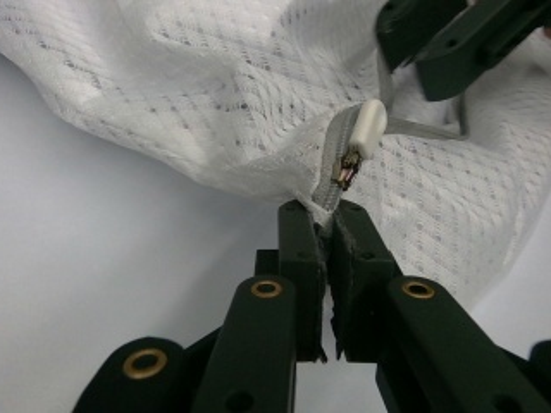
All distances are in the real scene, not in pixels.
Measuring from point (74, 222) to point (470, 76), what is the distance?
15.9 centimetres

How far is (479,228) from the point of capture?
0.491ft

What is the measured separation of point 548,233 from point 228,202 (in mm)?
148

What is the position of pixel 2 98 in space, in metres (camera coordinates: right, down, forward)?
(-0.136, -0.054, 0.189)

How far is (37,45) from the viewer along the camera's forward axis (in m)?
0.148

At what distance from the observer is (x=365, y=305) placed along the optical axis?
0.075 metres

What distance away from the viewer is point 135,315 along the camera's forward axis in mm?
136

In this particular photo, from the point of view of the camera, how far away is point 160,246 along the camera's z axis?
15.1 centimetres

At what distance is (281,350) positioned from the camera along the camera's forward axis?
2.23 inches

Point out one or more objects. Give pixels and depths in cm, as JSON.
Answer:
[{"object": "grey zipper tape", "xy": [334, 155], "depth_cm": 9.9}]

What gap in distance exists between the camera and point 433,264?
13.6cm

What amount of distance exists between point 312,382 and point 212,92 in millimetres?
106

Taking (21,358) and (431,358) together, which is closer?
(431,358)

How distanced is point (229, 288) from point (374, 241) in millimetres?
78

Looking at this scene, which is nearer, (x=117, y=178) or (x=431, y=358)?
(x=431, y=358)

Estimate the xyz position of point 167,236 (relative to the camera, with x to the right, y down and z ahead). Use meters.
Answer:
(-0.044, 0.012, 0.154)

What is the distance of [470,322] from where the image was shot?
61 mm
